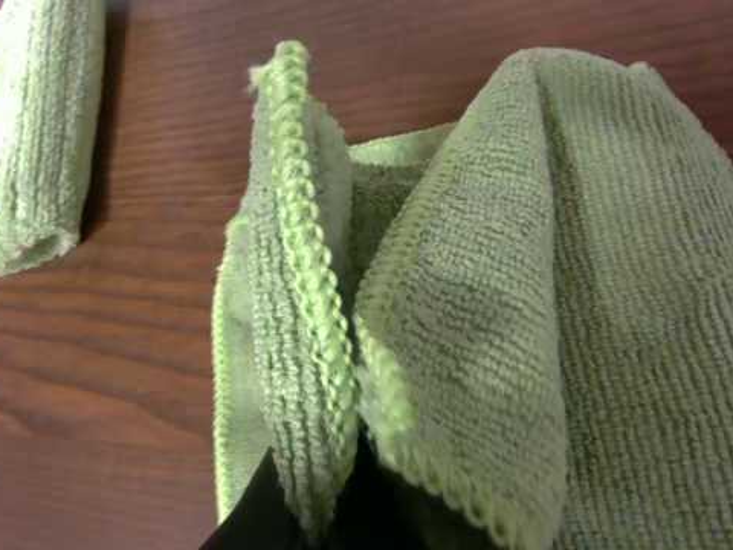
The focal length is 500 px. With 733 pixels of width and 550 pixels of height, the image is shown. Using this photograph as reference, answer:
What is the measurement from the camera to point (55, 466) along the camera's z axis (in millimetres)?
179

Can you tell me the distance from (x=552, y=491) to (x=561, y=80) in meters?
0.088

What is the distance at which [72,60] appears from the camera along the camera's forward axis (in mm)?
209

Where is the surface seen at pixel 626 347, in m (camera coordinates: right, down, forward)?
(0.052, 0.015, 0.105)

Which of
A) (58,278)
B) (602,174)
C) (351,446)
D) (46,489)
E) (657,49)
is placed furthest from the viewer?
(58,278)

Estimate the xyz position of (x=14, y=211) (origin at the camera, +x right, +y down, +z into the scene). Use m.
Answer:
(-0.140, -0.025, 0.183)

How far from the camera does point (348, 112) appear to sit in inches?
7.23

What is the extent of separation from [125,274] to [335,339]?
0.156m

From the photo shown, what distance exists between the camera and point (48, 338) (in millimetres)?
198

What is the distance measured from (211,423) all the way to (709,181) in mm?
153

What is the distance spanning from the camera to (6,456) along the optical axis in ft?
0.615

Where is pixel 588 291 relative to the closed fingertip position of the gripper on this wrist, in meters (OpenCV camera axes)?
(0.056, -0.031, 0.015)

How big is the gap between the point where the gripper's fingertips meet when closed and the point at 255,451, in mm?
65

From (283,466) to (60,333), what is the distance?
0.569 ft

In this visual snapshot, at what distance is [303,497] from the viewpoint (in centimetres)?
6.2

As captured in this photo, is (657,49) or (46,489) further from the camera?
(46,489)

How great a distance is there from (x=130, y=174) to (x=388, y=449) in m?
0.191

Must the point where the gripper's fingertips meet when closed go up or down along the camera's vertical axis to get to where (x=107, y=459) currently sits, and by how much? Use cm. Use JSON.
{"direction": "down", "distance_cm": 3.4}

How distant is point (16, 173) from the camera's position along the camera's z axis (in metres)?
0.186

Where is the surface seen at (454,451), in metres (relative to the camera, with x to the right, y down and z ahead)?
(0.012, 0.025, 0.070)

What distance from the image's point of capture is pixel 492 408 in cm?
7.7

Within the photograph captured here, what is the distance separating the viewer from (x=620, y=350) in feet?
0.344

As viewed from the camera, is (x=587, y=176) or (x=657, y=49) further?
(x=657, y=49)

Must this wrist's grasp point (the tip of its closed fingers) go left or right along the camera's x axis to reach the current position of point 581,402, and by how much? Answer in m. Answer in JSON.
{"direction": "right", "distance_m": 0.053}

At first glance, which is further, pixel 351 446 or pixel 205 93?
pixel 205 93

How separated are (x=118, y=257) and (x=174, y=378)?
6.1cm

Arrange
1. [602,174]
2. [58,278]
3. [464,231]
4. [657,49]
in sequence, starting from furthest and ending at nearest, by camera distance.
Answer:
[58,278]
[657,49]
[602,174]
[464,231]
